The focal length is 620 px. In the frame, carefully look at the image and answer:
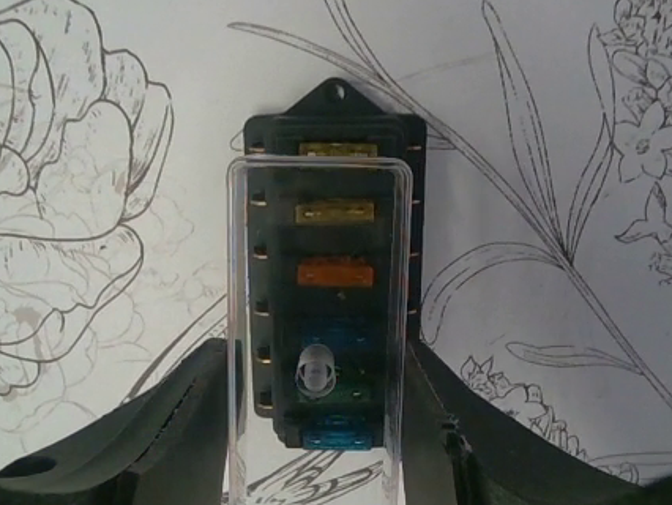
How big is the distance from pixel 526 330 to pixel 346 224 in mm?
86

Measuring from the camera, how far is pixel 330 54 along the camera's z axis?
182mm

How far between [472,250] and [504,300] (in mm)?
20

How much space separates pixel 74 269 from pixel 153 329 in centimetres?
3.1

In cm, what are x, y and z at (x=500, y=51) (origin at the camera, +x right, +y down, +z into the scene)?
(4.8, -5.8, 18.2)

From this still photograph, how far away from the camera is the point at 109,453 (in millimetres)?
77

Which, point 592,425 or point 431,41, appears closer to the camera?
point 431,41

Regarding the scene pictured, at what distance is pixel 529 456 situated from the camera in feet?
0.26

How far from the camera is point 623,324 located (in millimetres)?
202

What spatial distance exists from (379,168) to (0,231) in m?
0.12

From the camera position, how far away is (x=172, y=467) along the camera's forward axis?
0.07m

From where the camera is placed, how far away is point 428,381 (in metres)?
0.12

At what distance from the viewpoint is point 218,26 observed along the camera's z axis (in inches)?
7.05

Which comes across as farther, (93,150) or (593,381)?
(593,381)

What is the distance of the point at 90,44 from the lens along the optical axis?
0.18m

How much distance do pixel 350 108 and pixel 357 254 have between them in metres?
0.05

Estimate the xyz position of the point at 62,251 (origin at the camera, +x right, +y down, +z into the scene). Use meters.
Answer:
(-0.086, 0.000, 0.193)

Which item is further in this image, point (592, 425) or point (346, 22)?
point (592, 425)

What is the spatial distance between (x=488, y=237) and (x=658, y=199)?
0.05 meters

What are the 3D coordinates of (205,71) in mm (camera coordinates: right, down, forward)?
(-38, -52, 182)

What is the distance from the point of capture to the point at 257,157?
14.4cm
